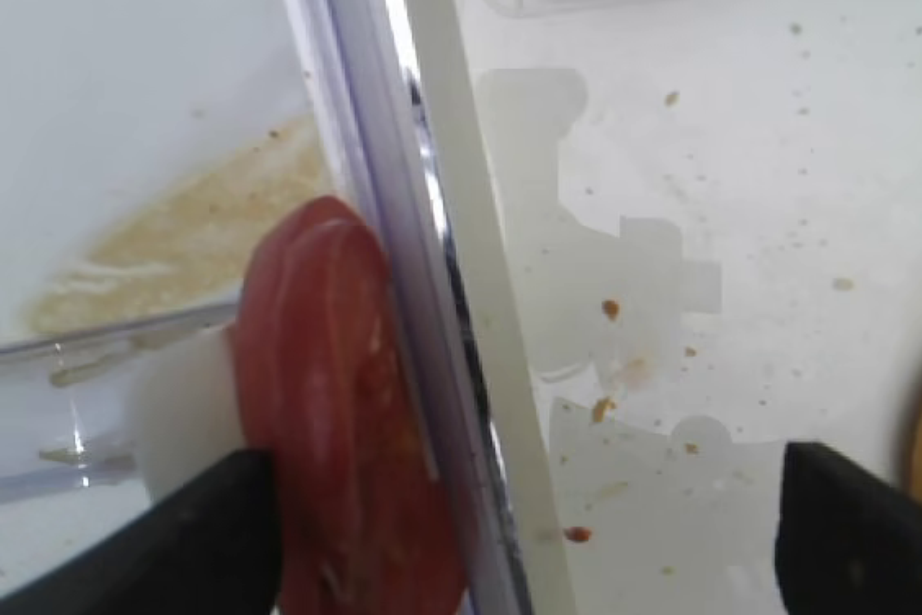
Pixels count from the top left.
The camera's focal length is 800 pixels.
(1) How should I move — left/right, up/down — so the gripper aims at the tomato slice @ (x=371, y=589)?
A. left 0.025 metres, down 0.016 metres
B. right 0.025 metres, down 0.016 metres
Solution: A
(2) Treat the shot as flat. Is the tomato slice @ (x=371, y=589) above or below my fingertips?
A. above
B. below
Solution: B
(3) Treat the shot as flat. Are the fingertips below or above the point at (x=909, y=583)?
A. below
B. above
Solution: B
